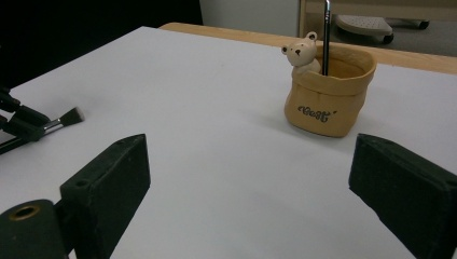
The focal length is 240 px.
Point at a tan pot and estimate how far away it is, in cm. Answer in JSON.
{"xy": [326, 98], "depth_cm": 22.7}
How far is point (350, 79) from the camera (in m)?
0.208
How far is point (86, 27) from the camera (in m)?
1.173
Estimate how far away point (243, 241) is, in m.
0.192
